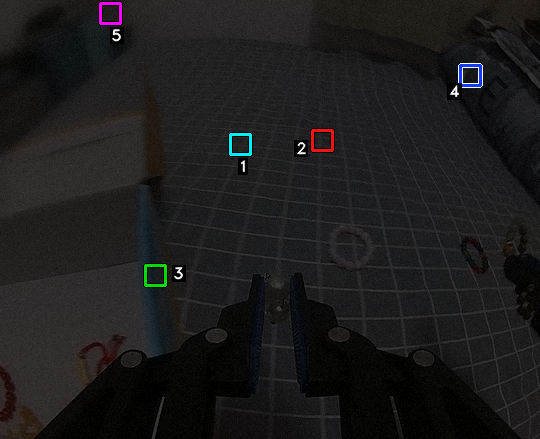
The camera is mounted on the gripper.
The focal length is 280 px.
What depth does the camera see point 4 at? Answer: 70.5 cm
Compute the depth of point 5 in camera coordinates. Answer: 76.3 cm
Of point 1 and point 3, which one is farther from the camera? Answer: point 1
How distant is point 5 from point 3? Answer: 122.8 cm
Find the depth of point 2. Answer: 56.7 cm
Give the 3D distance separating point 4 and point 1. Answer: 90.2 cm
